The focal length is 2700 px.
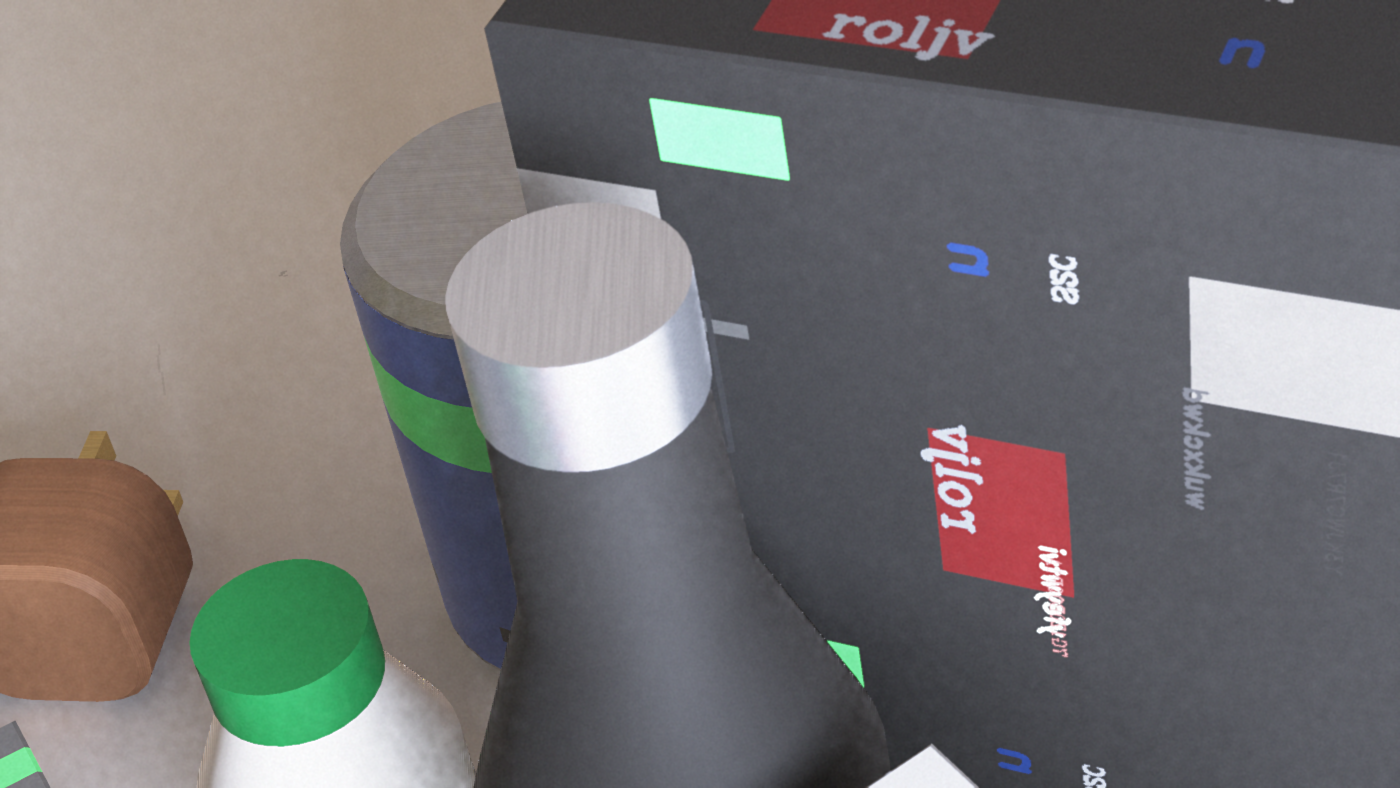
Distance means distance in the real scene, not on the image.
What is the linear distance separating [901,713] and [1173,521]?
0.069 m

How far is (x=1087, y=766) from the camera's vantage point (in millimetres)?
401

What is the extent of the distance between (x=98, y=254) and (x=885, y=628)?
14.96 inches

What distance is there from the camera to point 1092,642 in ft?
1.249

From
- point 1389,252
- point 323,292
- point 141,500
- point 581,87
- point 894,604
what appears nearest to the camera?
point 1389,252

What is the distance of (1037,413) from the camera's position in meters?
0.353

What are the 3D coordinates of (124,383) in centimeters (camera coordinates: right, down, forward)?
(-14.5, -0.3, 67.9)

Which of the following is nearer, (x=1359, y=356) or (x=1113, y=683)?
(x=1359, y=356)

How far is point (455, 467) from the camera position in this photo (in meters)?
0.540

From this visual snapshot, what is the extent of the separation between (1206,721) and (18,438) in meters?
0.377

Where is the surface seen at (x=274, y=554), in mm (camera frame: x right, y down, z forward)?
(-99, 37, 627)

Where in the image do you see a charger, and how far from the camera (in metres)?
[86, 575], 0.571 metres

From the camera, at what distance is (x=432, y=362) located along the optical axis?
51.9cm

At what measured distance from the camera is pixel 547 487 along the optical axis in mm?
327

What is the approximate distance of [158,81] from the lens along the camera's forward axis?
30.52 inches

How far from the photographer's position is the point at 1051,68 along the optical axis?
0.322 m

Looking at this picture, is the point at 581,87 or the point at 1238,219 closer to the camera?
the point at 1238,219

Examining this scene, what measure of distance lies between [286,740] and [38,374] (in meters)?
0.273
